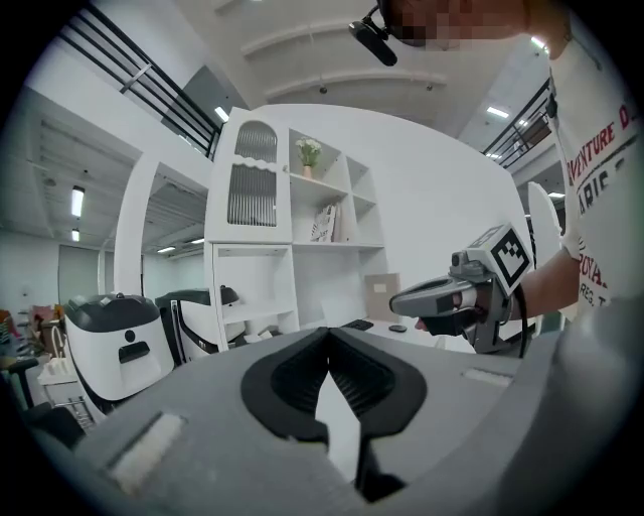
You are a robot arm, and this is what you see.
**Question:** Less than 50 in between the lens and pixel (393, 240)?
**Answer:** Yes.

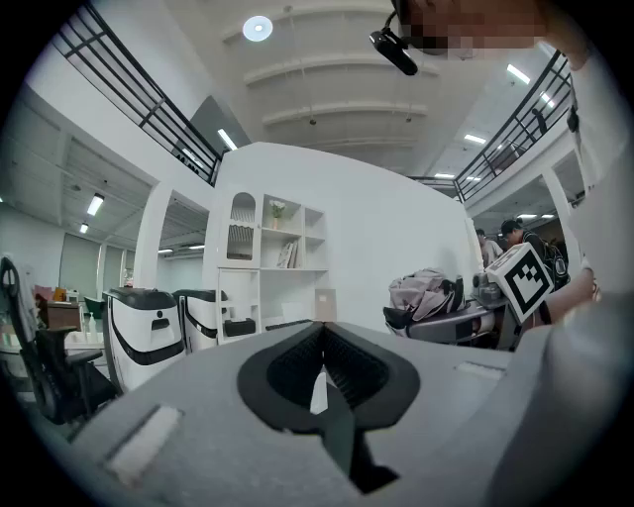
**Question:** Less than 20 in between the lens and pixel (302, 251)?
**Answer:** No.

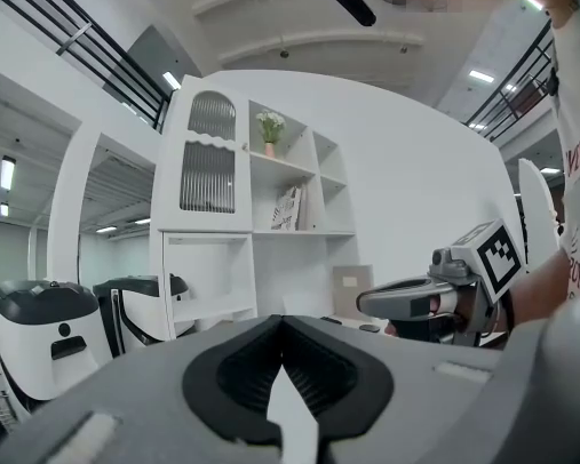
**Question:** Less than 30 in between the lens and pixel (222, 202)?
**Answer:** Yes.

